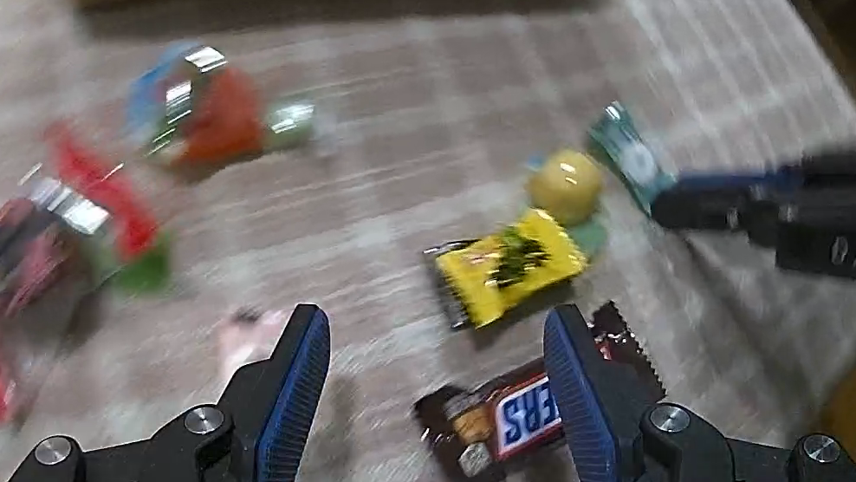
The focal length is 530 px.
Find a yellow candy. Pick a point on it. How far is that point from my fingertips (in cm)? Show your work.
Where the fingertips would meet: pixel (436, 318), depth ≈ 13.1 cm
Yellow candy: pixel (565, 187), depth ≈ 19.6 cm
Forward = object depth - fingertip depth = 19.6 - 13.1 = 6.5 cm
Right of the fingertips ≈ 4.8 cm
Down from the fingertips ≈ -3.2 cm
Total distance = √(forward² + right² + down²) = √(6.5² + 4.8² + (-3.2)²) = 8.7 cm
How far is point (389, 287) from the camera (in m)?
0.176
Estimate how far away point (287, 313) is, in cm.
16.2
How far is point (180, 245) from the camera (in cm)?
16.0
